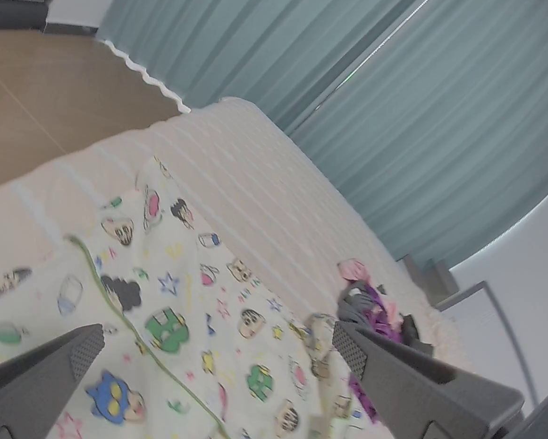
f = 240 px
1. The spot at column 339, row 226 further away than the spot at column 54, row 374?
yep
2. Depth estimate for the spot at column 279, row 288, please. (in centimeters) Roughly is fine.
43 cm
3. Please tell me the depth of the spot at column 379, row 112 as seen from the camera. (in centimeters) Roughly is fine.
140 cm
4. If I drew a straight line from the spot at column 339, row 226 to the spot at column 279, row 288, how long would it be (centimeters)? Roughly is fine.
57 cm
